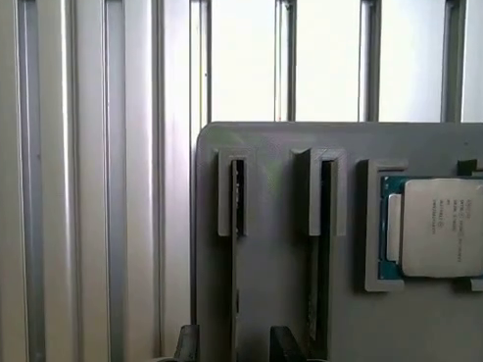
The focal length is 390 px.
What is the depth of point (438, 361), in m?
0.18
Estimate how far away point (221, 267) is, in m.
0.18
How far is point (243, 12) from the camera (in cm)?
17.8
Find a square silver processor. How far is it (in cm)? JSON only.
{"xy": [445, 223], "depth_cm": 16.3}
